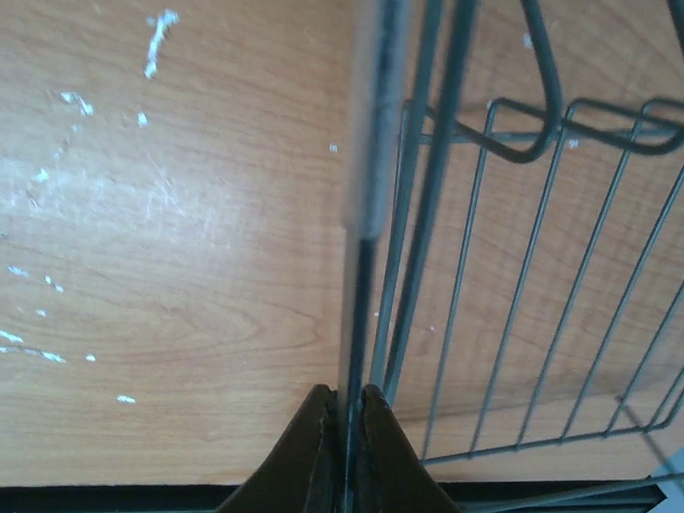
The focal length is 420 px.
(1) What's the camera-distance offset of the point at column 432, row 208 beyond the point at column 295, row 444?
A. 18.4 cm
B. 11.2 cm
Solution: B
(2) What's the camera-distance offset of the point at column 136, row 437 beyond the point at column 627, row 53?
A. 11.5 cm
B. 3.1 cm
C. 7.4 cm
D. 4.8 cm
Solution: C
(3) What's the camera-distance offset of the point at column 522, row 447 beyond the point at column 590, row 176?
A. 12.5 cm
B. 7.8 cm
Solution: A
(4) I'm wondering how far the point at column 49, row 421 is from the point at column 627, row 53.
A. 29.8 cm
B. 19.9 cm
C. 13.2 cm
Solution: A
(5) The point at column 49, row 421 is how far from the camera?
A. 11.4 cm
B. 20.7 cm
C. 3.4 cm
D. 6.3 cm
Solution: B
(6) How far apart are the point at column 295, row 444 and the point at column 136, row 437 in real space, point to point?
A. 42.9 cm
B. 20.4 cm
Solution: B
